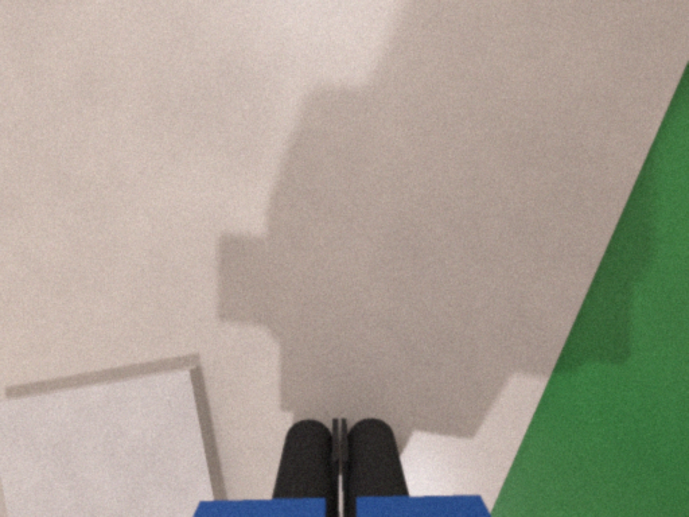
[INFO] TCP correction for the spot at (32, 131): 9.2 cm left, then 8.7 cm up
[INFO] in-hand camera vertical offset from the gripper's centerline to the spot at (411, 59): 10.2 cm up
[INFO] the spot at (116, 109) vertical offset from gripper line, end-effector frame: 9.2 cm up
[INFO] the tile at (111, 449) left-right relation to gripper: Left
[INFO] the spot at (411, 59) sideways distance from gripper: 1.9 cm right
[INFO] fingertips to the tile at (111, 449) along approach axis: 0.9 cm
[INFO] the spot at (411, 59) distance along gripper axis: 0.9 cm
